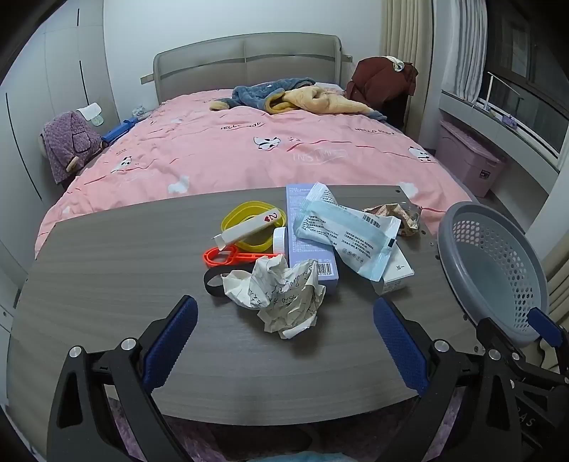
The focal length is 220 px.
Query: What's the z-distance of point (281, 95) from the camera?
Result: 92.0 cm.
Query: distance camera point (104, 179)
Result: 55.6 cm.
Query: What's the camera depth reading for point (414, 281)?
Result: 21.8 cm.
